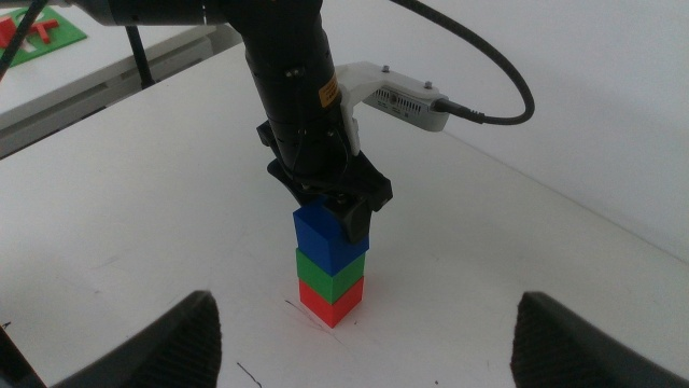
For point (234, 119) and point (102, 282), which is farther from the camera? point (234, 119)
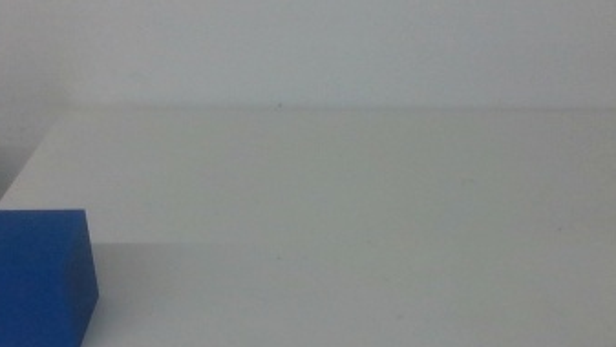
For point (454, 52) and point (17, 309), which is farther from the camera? point (454, 52)
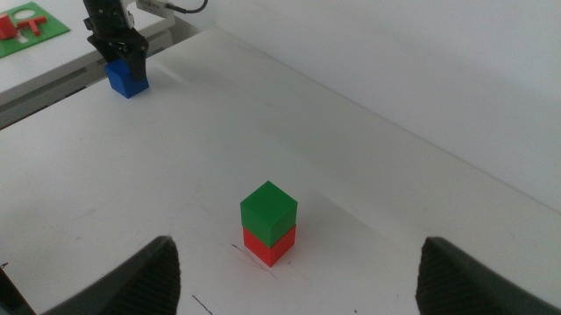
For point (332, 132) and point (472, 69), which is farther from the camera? point (332, 132)
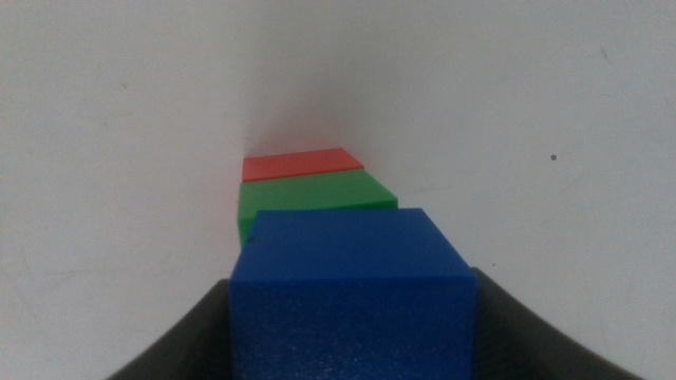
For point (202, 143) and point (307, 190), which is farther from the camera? point (202, 143)
